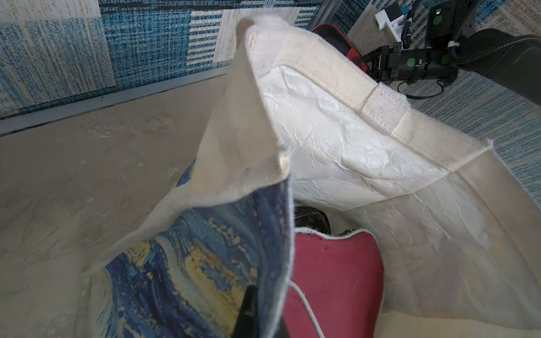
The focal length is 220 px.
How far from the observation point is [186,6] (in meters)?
0.359

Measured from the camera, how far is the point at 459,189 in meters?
0.223

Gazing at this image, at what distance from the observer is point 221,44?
1.560ft

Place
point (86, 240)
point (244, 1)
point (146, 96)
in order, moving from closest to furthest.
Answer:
point (86, 240) → point (146, 96) → point (244, 1)

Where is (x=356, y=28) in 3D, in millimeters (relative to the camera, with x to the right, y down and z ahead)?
(239, -365, 618)

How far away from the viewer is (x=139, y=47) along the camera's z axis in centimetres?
35.3

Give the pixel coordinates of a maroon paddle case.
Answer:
(336, 279)

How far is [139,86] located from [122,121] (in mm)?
91

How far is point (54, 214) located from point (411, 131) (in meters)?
0.403

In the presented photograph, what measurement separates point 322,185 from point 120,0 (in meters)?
0.358

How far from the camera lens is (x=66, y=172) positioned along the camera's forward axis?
0.274 meters

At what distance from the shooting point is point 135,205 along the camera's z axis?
29.2 cm

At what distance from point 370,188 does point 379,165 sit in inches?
1.85

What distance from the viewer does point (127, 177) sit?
0.303m

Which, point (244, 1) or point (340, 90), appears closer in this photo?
point (340, 90)

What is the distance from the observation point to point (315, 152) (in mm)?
234

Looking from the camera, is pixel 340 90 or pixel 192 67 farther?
pixel 192 67

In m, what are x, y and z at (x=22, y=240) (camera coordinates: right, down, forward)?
(-0.277, 0.075, 0.228)
